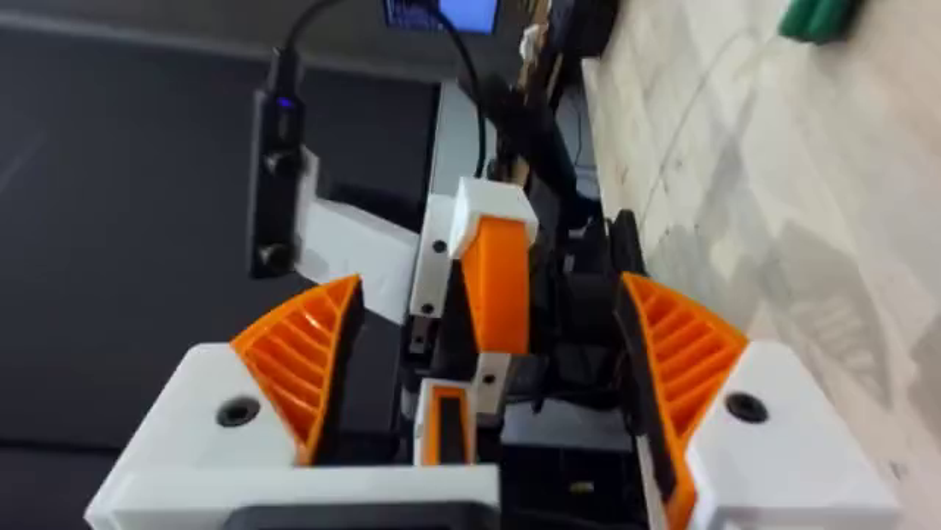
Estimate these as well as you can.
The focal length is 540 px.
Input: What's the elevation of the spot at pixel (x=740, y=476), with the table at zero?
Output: Measured up from the table, the spot at pixel (x=740, y=476) is at 14.6 cm.
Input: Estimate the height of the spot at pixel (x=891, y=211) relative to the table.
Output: Measured up from the table, the spot at pixel (x=891, y=211) is at 0.0 cm.
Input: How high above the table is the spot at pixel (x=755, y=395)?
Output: Relative to the table, the height of the spot at pixel (x=755, y=395) is 13.5 cm.
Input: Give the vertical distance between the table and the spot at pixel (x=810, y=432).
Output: The spot at pixel (x=810, y=432) is 13.1 cm above the table.
